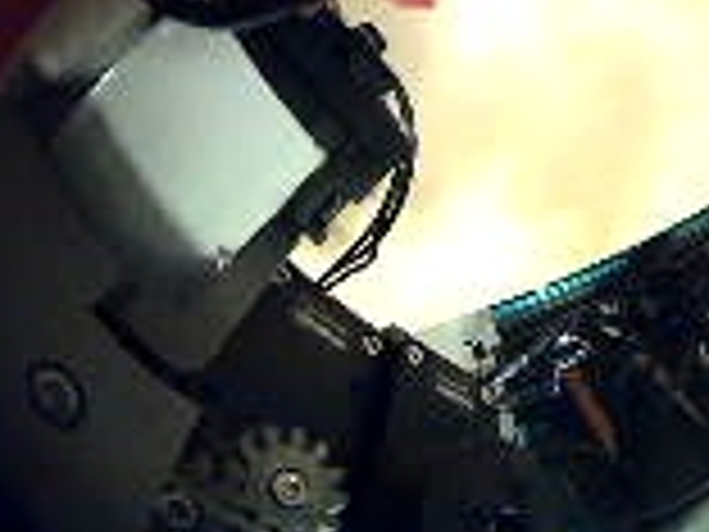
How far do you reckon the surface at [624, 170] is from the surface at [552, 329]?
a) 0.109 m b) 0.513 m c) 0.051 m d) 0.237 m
d) 0.237 m

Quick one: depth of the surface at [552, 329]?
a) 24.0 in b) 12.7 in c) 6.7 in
b) 12.7 in

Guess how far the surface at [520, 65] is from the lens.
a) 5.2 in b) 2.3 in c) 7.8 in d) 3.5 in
d) 3.5 in

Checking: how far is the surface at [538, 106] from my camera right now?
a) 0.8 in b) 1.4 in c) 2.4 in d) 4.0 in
d) 4.0 in

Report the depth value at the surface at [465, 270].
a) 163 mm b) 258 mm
a) 163 mm

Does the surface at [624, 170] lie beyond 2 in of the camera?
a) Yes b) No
a) Yes

